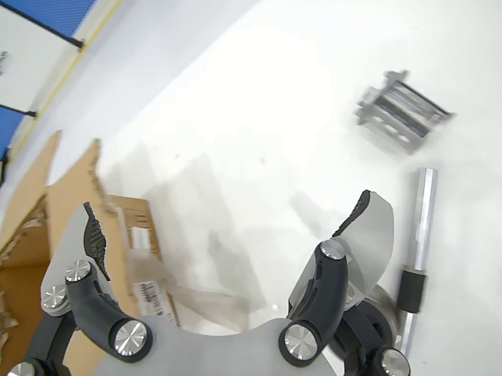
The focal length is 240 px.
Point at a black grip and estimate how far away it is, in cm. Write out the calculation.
Location: (413, 282)
Endpoints: (399, 289), (422, 294)
Apparent size = sqrt((422 - 399)^2 + (294 - 289)^2) = 24 px
Physical size ≈ 1.8 cm
Depth = focal length * physical size / apparent size = 240 * 1.8 / 24 = 18.0 cm
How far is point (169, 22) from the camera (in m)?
1.621
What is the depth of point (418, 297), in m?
0.180
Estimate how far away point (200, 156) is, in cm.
36.9
